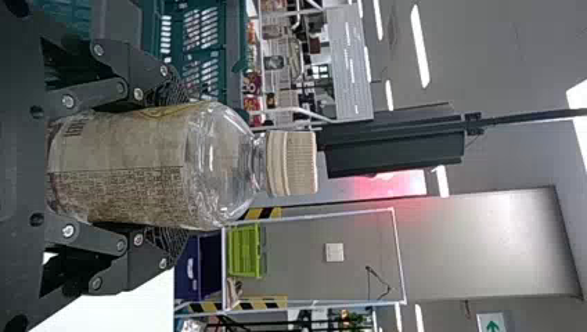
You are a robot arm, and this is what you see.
Q: What's the distance to point [519, 233] from the camera position? Reply in plain English.
A: Along the camera's viewing axis, point [519, 233] is 202 cm out.
Q: How far away does point [525, 101] sit from the point where this was shot? Reply in plain English.
A: The camera's distance to point [525, 101] comes out to 235 cm.
Q: How far does point [503, 234] lie from the point of view of this shot? Reply in plain English.
A: Point [503, 234] has a depth from the camera of 204 cm.
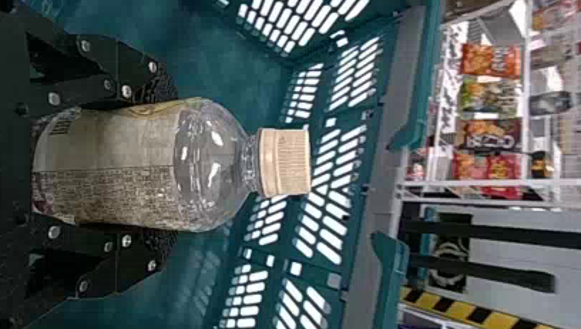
Q: What's the distance to point [403, 46] from the camera position? Reply in plain English.
A: Along the camera's viewing axis, point [403, 46] is 32 cm out.
Q: How far away does point [409, 312] sit from the point where this was shot? Reply in plain English.
A: The camera's distance to point [409, 312] comes out to 160 cm.
Q: How far does point [306, 103] lie from the point of view of this shot? Reply in plain English.
A: Point [306, 103] has a depth from the camera of 42 cm.
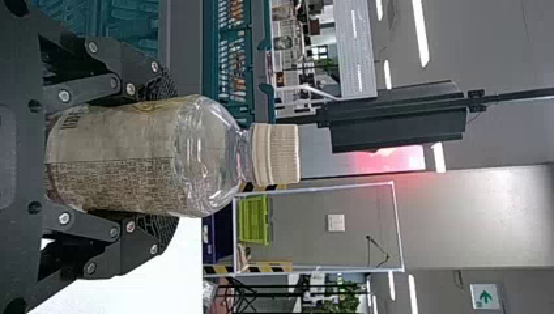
Q: What's the distance to point [529, 42] from the camera position? Reply in plain English.
A: Along the camera's viewing axis, point [529, 42] is 223 cm out.
Q: How far away does point [350, 149] sit from the point where this was shot? Reply in plain English.
A: The camera's distance to point [350, 149] comes out to 164 cm.
Q: How far does point [226, 242] lie from the point of view of this shot? Reply in plain English.
A: Point [226, 242] has a depth from the camera of 201 cm.
